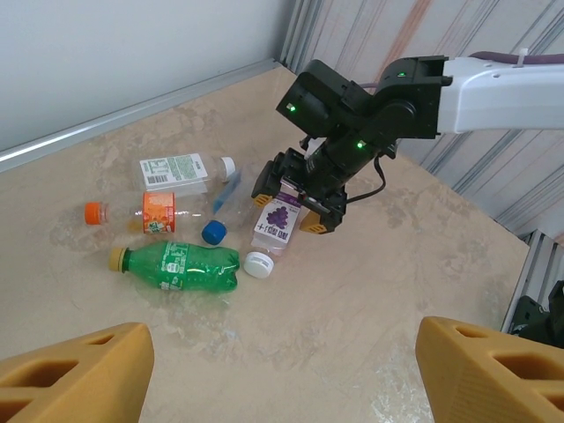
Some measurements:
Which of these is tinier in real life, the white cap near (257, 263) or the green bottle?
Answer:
the white cap
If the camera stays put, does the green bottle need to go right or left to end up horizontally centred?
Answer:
right
